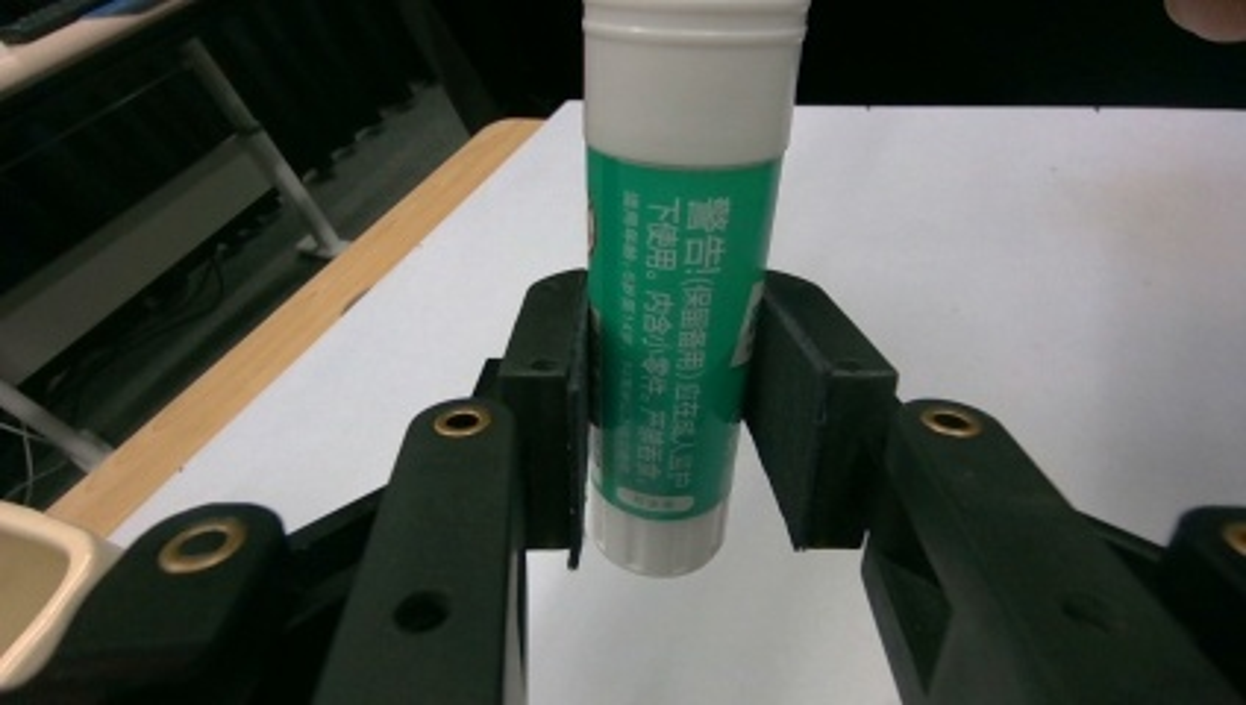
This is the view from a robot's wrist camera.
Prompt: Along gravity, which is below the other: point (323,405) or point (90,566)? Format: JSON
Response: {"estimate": "point (323,405)"}

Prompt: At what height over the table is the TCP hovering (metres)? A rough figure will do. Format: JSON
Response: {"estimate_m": 0.14}

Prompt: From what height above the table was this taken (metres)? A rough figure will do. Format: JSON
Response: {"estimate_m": 0.23}

